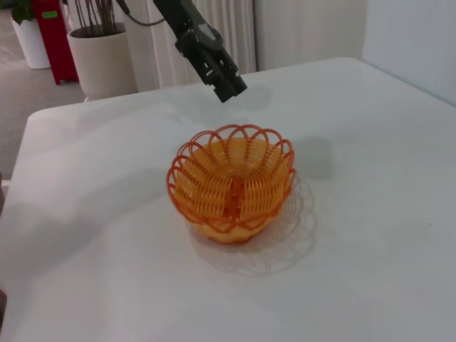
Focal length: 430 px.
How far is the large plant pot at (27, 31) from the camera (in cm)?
265.7
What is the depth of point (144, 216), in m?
0.436
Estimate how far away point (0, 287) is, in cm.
36.7
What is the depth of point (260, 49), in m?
1.744
